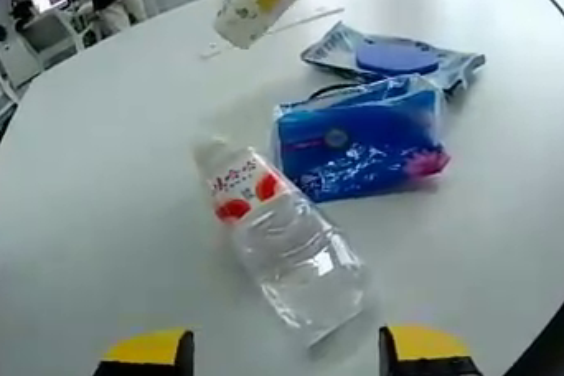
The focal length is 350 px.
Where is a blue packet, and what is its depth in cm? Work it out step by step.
Pixel: (361, 141)
Opposite edges: (279, 160), (441, 123)
Size in the image = sqrt((441 - 279)^2 + (160 - 123)^2) = 166 px
Physical size ≈ 13.4 cm
Depth = focal length * physical size / size in the image = 350 * 13.4 / 166 = 28.3 cm
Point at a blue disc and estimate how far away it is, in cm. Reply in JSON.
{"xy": [386, 58], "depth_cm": 40.4}
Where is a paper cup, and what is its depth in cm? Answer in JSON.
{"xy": [239, 20], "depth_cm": 32.8}
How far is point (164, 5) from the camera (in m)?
1.533
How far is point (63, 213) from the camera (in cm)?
32.1
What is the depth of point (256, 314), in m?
0.204
